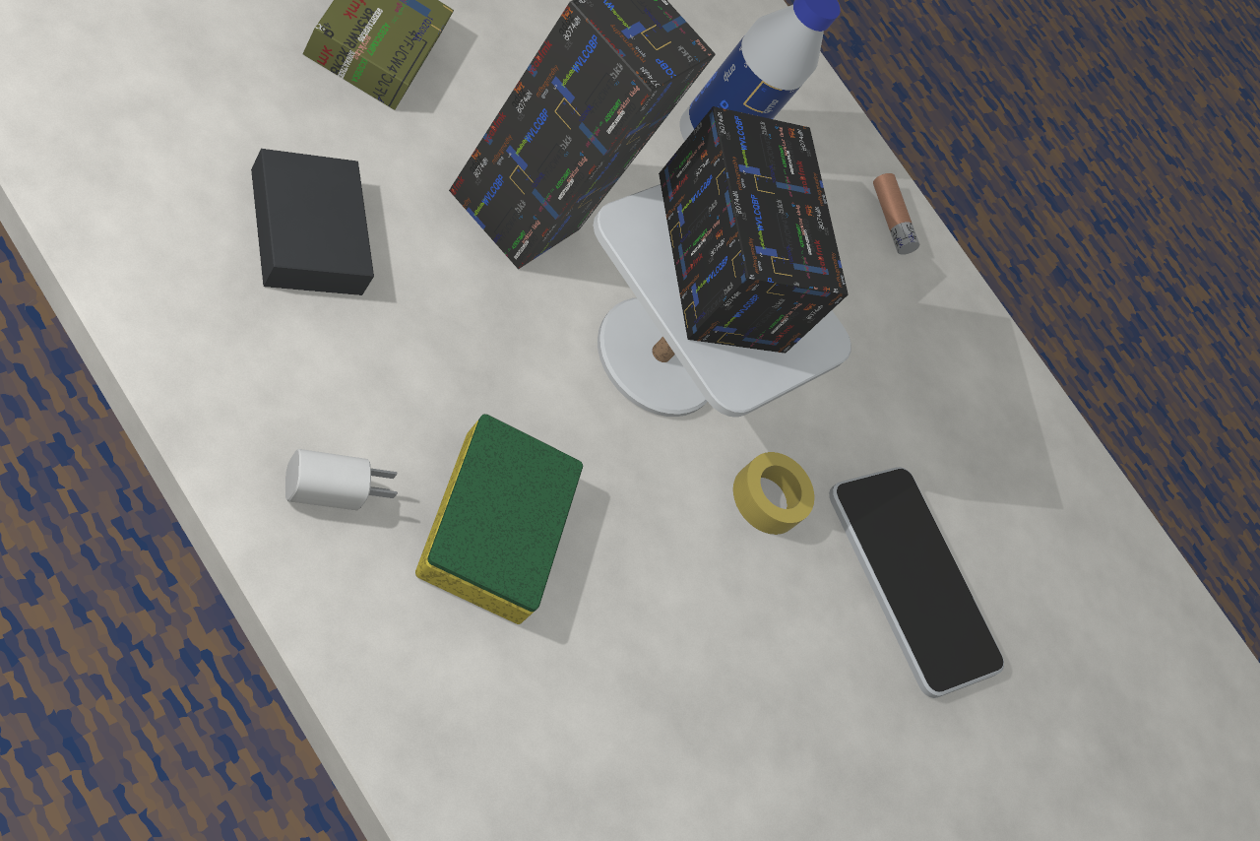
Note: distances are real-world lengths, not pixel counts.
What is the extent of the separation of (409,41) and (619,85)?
8.44 inches

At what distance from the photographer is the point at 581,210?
3.475 ft

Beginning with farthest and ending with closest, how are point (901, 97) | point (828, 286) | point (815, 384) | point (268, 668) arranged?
point (901, 97)
point (815, 384)
point (828, 286)
point (268, 668)

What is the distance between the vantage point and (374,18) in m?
1.077

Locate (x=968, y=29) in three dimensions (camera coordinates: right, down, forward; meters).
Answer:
(0.571, -0.660, 2.704)

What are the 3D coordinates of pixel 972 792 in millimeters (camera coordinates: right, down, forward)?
(222, 242, 1042)

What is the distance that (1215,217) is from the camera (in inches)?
109.53

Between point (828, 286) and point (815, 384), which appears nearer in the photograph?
point (828, 286)

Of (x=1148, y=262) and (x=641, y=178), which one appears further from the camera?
(x=1148, y=262)

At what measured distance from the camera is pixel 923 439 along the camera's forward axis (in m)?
1.172

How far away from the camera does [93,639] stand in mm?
1548

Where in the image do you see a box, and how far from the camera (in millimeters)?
[578, 120], 968 millimeters

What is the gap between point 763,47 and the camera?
1.118 metres

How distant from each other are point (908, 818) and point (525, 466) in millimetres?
329

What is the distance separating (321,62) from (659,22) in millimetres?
253

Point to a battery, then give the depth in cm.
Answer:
(896, 214), 125.2 cm

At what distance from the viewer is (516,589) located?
0.923 meters

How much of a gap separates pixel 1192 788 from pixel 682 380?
0.465 m

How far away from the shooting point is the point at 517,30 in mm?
1177
